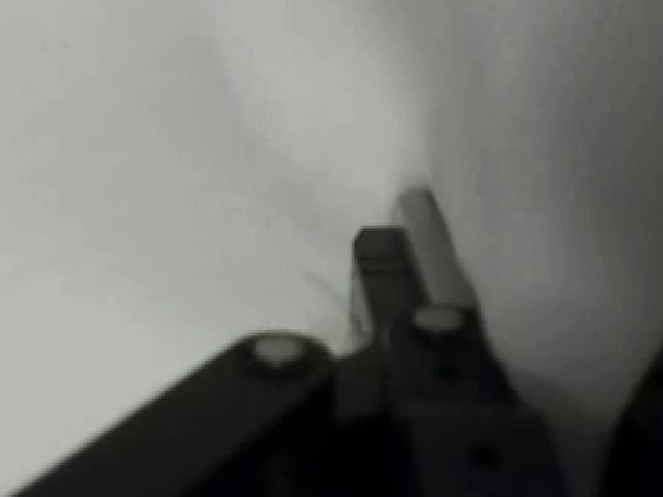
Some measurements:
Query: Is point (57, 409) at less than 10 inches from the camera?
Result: no
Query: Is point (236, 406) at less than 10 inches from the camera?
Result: yes
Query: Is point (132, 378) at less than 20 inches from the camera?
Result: yes
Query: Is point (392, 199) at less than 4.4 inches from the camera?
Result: no
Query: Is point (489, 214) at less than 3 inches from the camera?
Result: no
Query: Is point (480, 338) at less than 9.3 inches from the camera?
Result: yes
